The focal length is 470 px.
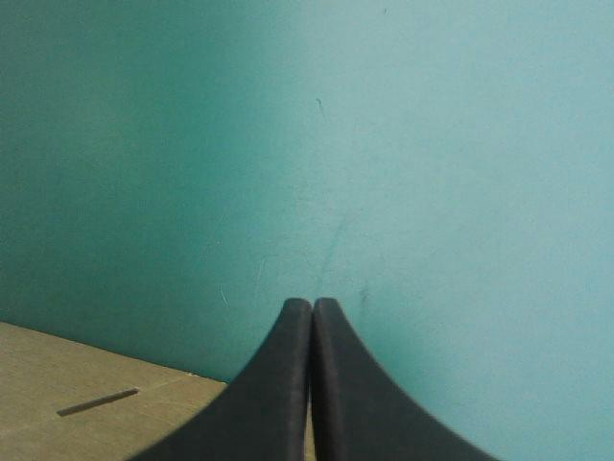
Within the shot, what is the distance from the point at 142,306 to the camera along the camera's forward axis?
332 mm

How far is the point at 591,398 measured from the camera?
27.9 cm

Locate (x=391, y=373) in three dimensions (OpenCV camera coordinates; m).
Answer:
(0.054, 0.103, 0.298)

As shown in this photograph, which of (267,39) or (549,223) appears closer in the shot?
(549,223)

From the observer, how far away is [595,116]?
1.036 feet

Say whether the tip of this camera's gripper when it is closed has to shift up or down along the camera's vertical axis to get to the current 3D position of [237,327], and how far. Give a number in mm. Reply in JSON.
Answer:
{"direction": "down", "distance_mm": 48}

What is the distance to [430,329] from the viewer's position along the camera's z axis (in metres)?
0.300

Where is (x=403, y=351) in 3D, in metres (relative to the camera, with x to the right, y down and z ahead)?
(0.061, 0.091, 0.300)

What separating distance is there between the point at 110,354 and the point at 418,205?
233mm

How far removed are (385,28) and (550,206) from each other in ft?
0.562

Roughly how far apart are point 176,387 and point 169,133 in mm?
180

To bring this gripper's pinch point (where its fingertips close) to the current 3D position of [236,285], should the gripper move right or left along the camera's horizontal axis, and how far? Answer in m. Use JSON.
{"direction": "left", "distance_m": 0.049}

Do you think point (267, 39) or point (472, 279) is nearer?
point (472, 279)

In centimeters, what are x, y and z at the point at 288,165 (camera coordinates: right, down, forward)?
(-1.3, -3.1, 33.9)

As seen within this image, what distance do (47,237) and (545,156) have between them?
356 millimetres

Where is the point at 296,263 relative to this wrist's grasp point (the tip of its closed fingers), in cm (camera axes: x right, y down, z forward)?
(-0.8, 0.6, 20.0)

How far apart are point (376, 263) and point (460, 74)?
0.147 metres

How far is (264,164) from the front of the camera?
0.342 m

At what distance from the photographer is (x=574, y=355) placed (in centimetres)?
28.5

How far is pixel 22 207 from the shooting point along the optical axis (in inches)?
14.27

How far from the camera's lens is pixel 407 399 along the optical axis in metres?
0.077

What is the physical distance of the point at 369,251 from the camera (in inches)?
12.46

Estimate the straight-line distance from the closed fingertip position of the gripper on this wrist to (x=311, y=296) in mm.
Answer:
195

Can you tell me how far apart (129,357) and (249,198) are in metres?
0.136
